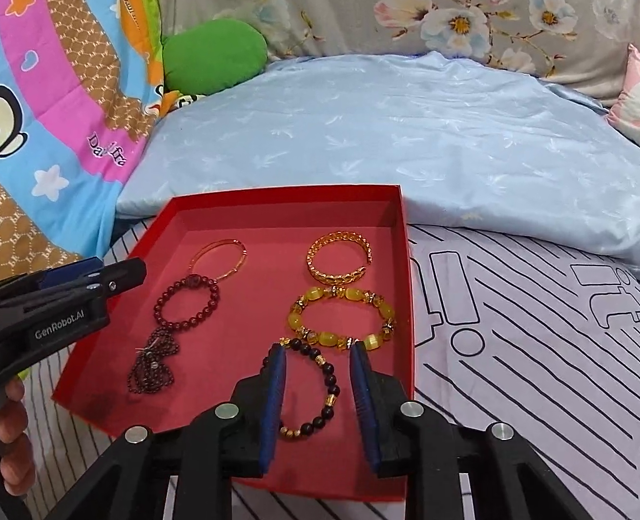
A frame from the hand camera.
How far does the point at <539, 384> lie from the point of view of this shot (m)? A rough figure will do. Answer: 0.16 metres
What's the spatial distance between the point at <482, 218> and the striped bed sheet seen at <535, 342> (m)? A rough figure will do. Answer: 0.12 metres
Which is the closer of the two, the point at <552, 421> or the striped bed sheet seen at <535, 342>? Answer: The point at <552, 421>
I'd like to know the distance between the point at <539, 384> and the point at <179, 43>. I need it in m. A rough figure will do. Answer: 1.08 metres
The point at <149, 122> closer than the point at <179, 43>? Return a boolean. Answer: True
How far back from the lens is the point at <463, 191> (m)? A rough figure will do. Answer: 0.27 metres
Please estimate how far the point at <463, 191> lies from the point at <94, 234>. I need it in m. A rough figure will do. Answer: 0.46 metres
